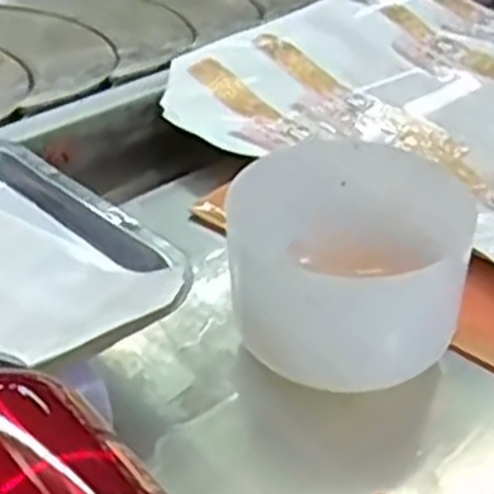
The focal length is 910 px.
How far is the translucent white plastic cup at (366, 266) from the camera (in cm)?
47.4
